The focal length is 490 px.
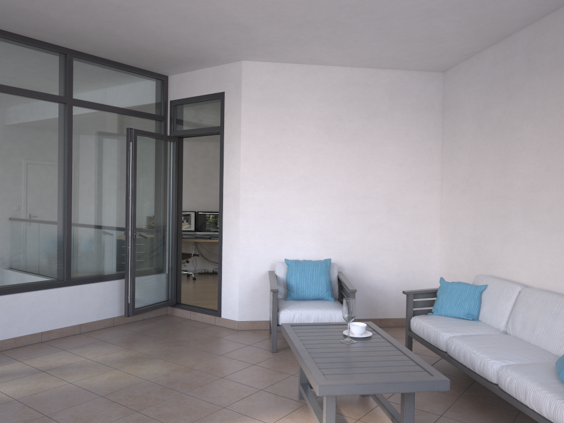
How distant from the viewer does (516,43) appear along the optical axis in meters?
4.24

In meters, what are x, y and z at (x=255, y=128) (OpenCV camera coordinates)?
(-0.29, -0.89, 5.26)

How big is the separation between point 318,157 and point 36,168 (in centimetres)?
285

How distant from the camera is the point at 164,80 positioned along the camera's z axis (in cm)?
589

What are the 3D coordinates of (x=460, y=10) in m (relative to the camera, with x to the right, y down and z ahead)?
(1.38, -1.56, 3.78)

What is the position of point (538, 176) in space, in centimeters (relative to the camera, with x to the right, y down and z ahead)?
(206, -28, 393)

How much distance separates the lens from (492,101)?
4595mm

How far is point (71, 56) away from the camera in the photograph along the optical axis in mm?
4933

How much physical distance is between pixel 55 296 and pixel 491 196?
4.32 meters

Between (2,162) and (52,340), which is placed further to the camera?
(52,340)

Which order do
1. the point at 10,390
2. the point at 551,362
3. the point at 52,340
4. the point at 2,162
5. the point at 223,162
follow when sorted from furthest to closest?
the point at 223,162 → the point at 52,340 → the point at 2,162 → the point at 10,390 → the point at 551,362

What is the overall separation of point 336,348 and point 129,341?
2.54 metres

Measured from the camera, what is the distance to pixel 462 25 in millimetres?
4102

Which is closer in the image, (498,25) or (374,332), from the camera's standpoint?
(374,332)

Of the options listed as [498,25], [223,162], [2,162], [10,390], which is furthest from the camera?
[223,162]

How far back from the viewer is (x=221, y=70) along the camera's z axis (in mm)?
5407

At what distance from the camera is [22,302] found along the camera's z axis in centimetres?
456

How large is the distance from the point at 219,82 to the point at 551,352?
4.07 metres

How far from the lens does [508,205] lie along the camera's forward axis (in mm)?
4319

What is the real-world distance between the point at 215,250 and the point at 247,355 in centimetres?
573

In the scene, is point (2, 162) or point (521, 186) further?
point (2, 162)

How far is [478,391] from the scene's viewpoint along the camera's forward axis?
365cm

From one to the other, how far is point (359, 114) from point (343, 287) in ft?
6.26
